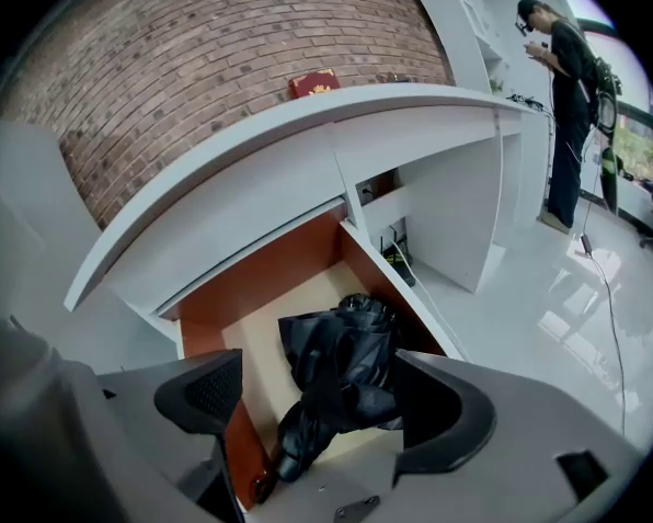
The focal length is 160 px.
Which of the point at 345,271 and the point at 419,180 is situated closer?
the point at 345,271

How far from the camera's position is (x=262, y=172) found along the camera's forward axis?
0.465ft

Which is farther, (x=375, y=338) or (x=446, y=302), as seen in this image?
(x=446, y=302)

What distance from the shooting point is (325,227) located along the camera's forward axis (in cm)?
21.4

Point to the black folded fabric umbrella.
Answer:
(340,361)

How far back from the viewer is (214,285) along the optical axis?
0.18m

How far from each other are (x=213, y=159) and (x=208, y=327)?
0.27 meters

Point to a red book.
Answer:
[314, 82]

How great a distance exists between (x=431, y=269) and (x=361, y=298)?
82.4 centimetres

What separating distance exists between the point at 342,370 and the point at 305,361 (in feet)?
0.14

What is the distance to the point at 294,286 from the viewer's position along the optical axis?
0.926 ft

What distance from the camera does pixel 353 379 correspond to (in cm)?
14.4

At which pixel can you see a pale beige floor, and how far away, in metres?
(266, 338), 0.254 metres

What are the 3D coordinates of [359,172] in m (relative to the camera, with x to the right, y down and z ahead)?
(0.040, -0.107, 0.186)

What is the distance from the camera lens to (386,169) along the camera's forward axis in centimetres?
19.8

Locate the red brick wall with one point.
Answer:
[191, 66]

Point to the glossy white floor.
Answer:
[564,283]

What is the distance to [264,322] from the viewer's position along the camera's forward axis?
26.5cm

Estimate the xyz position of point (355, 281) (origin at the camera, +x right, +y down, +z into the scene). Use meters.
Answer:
(0.049, 0.033, 0.277)

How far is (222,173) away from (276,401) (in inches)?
12.10

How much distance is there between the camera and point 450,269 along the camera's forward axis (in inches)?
27.63

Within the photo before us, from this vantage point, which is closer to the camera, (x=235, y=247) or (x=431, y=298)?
(x=235, y=247)
